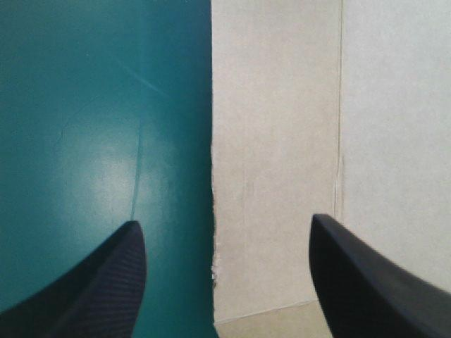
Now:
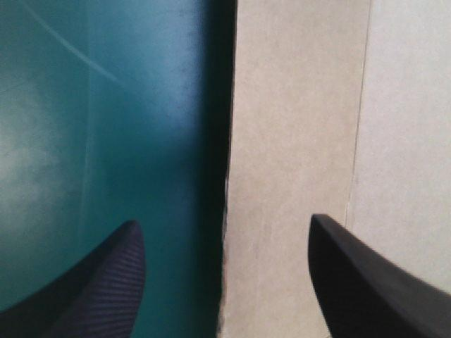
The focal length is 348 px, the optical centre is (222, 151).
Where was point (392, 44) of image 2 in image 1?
[366, 49]
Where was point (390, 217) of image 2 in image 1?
[379, 196]
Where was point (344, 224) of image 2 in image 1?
[333, 199]
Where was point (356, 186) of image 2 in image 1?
[342, 168]
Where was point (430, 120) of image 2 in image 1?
[412, 111]
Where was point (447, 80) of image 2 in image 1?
[426, 75]
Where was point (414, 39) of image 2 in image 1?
[387, 43]
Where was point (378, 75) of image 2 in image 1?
[355, 75]
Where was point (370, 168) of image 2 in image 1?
[355, 152]
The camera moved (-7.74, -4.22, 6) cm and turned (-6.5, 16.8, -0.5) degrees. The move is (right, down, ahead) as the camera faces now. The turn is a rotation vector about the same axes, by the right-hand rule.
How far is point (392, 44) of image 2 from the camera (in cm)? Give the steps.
In image 1: (366, 49)
Lens distortion: small
Without the rotation = (366, 49) rotated by (6.5, -16.8, 0.5) degrees = (261, 14)
Shift in x = 261 - 392 = -131 px
Pixels from centre = 261 - 222 = 39 px
Depth = (focal length * move right - pixels from centre * move ahead) / shift = (348 * (-7.74) - 39 * 6) / (-131) = (-2693.52 - 234) / (-131) = -2927.52 / (-131) = 22.3 cm
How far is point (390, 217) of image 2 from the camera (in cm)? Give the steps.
In image 1: (379, 196)
Lens distortion: small
Without the rotation = (379, 196) rotated by (6.5, -16.8, 0.5) degrees = (267, 155)
Shift in x = 267 - 390 = -123 px
Pixels from centre = 267 - 222 = 45 px
Depth = (focal length * move right - pixels from centre * move ahead) / shift = (348 * (-7.74) - 45 * 6) / (-123) = (-2693.52 - 270) / (-123) = -2963.52 / (-123) = 24.1 cm
